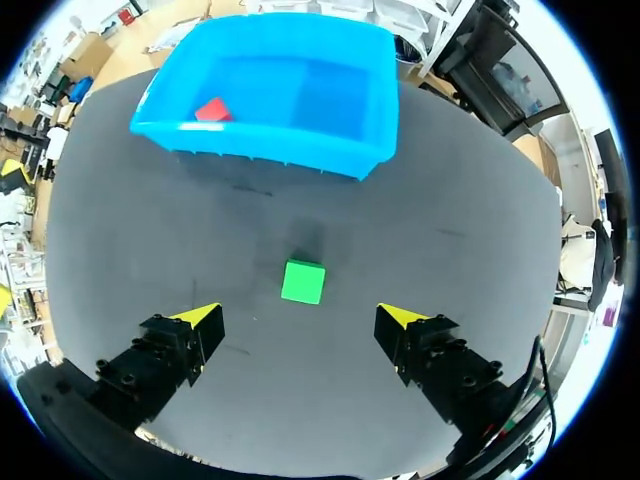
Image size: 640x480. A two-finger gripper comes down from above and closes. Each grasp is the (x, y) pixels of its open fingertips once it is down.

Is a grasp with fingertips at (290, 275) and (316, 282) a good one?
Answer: No

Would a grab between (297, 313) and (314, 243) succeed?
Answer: Yes

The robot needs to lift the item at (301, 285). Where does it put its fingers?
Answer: [[274, 273], [332, 284]]

